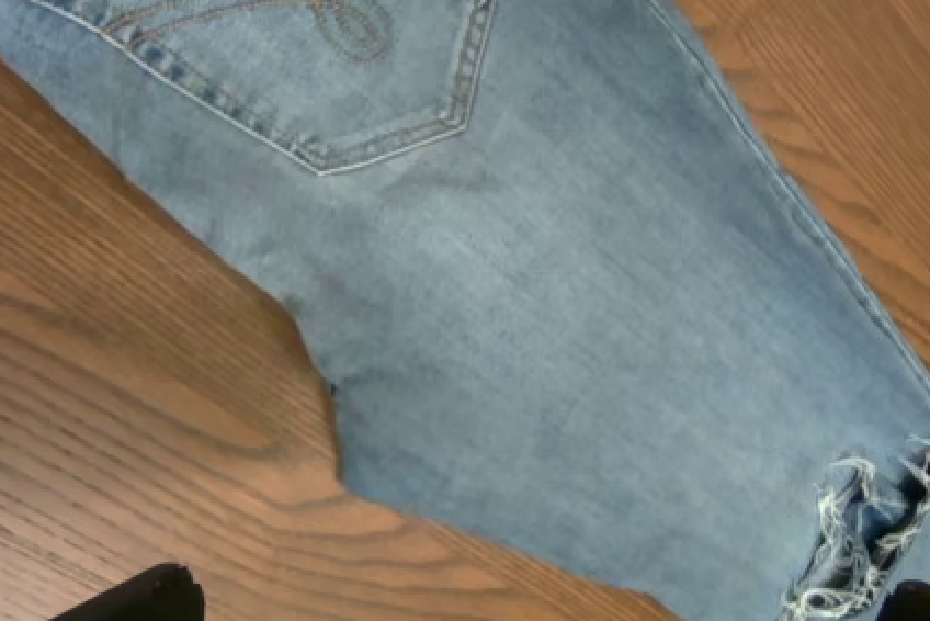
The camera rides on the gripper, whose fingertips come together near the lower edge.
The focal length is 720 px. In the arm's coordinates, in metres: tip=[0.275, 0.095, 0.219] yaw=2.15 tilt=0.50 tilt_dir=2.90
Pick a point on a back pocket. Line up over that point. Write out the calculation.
Back pocket: pixel (325, 44)
Spot straight below the gripper: (343, 371)
Error right in the image: about -0.006 m
Error up in the image: about 0.134 m
Image right, in the arm's axes = (cos(yaw), sin(yaw)) = (cos(2.15), sin(2.15)) = (-0.547, 0.837)
Image up, in the arm's axes = (-sin(yaw), cos(yaw)) = (-0.837, -0.547)
Move = error right * image right + error up * image up = -0.006 * (-0.547, 0.837) + 0.134 * (-0.837, -0.547) = (-0.109, -0.078) m
Target = tip + move = (0.275, 0.095) + (-0.109, -0.078) = (0.166, 0.017) m
Length of the move = sqrt((-0.109)^2 + (-0.078)^2) = 0.134 m
Lined up to begin with (within 0.02 m)? 0.134 >= 0.02, so no
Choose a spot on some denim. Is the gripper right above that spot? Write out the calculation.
Denim: pixel (441, 132)
Spot straight below the gripper: (343, 371)
Error right in the image: about 0.043 m
Error up in the image: about 0.104 m
Image right, in the arm's axes = (cos(yaw), sin(yaw)) = (cos(2.15), sin(2.15)) = (-0.547, 0.837)
Image up, in the arm's axes = (-sin(yaw), cos(yaw)) = (-0.837, -0.547)
Move = error right * image right + error up * image up = 0.043 * (-0.547, 0.837) + 0.104 * (-0.837, -0.547) = (-0.111, -0.021) m
Target = tip + move = (0.275, 0.095) + (-0.111, -0.021) = (0.164, 0.074) m
Length of the move = sqrt((-0.111)^2 + (-0.021)^2) = 0.113 m
Lined up (within 0.02 m)? 0.113 >= 0.02, so no
